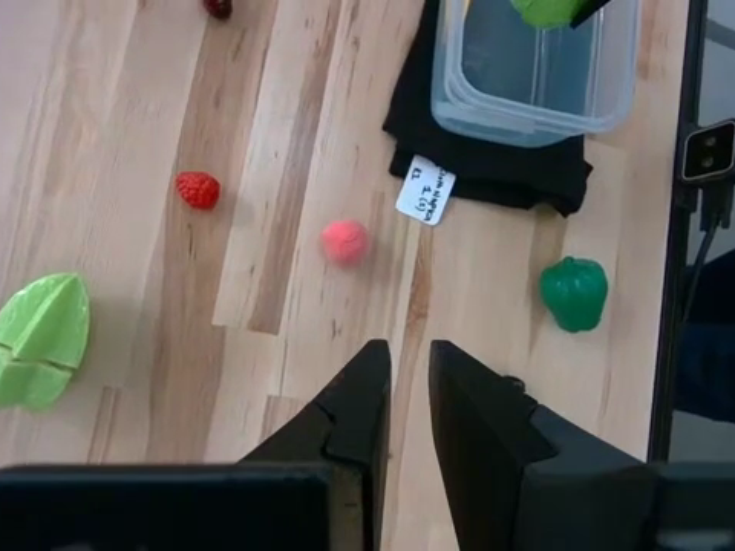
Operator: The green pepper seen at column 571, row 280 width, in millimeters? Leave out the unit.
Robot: 46
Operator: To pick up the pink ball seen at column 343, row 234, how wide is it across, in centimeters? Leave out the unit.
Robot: 3.1
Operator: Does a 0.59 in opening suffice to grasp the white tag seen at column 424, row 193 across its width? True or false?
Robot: false
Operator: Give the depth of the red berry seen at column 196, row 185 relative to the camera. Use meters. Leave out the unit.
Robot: 0.310
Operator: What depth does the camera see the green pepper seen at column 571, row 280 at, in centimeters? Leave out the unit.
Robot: 35.7
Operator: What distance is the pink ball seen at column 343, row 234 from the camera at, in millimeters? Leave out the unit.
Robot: 329
